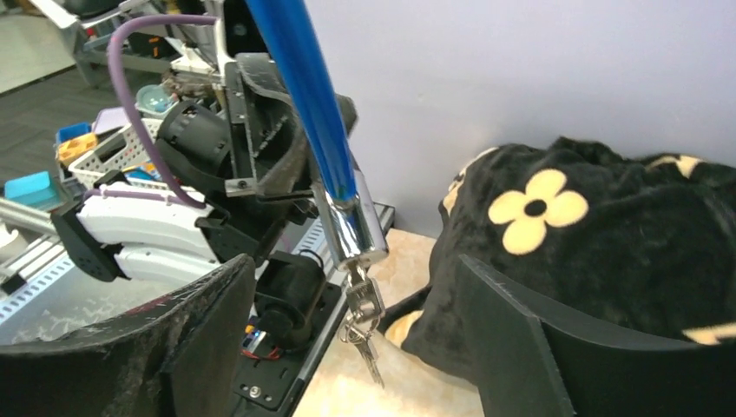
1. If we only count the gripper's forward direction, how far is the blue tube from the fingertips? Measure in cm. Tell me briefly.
The blue tube: 0.7 cm.
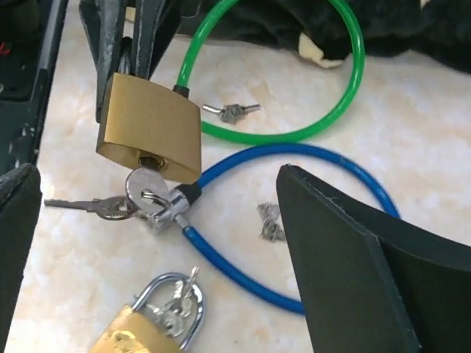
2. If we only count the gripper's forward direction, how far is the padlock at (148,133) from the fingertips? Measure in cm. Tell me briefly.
The padlock at (148,133): 0.7 cm.
